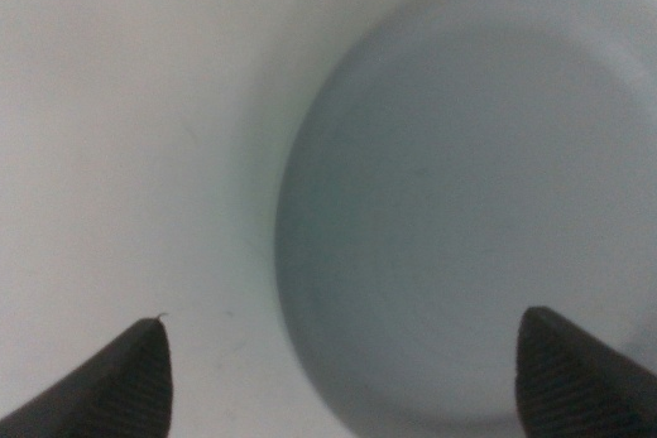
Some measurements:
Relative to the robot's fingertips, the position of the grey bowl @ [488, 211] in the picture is higher.
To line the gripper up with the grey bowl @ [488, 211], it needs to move 60 mm to the right.
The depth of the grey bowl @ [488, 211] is 224 mm.
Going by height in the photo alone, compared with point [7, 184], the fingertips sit lower.
